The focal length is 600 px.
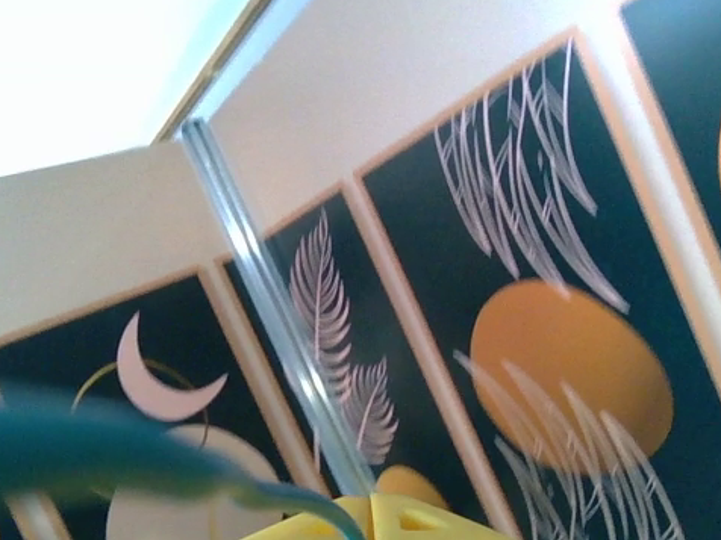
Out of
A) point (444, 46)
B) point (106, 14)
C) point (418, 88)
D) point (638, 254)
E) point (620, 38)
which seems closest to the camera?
point (620, 38)

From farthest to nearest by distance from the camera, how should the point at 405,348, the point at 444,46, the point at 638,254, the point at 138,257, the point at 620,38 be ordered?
the point at 138,257 → the point at 405,348 → the point at 444,46 → the point at 638,254 → the point at 620,38

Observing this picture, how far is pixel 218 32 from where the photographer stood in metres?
2.587

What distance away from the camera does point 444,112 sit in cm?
63.5

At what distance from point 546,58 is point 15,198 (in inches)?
26.30

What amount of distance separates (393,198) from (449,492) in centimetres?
42.3

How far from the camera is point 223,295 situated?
0.926 m

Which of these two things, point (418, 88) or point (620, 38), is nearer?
point (620, 38)

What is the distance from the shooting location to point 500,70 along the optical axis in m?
0.576

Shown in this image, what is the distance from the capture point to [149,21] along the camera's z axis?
7.864ft

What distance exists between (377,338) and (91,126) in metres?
2.691

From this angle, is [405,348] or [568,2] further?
[405,348]

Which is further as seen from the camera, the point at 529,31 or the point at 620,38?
the point at 529,31

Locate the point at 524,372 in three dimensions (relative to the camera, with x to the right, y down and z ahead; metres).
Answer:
(0.185, 0.116, 0.669)

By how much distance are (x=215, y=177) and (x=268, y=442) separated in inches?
16.58

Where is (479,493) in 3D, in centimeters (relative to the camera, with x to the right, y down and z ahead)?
(16.0, 30.2, 78.8)

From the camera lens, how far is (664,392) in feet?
1.830

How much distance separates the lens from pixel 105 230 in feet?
2.766

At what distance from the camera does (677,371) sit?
1.777 feet

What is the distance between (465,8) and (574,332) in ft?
1.095

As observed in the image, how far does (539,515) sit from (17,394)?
66.4 cm

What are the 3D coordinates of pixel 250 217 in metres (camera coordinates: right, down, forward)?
(-0.174, -0.083, 0.951)

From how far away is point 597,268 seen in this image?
56.8cm
